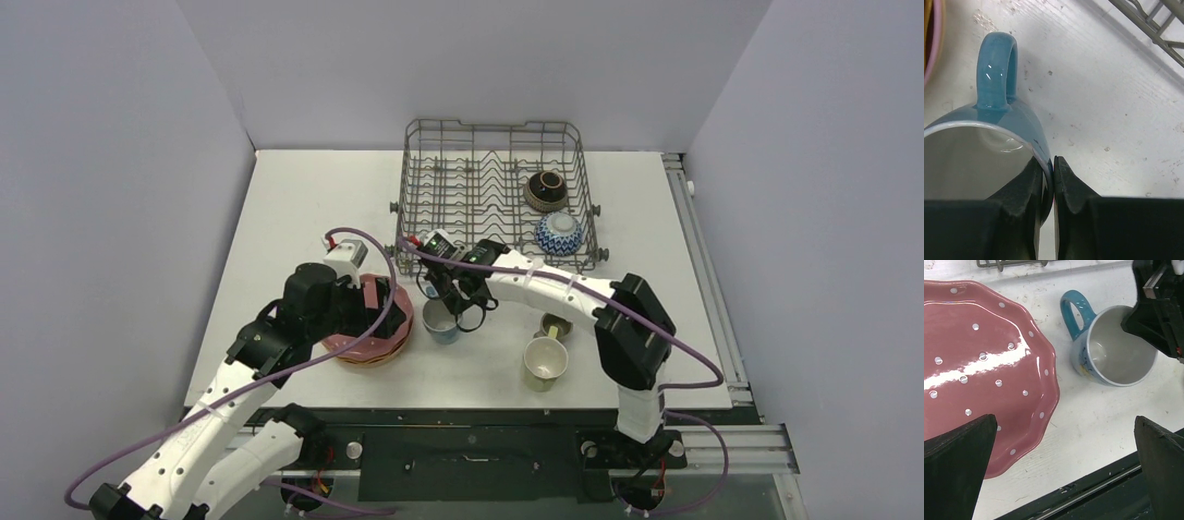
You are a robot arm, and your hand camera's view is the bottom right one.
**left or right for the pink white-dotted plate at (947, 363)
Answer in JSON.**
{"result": "left"}

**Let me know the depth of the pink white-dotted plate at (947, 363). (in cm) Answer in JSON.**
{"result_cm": 23.3}

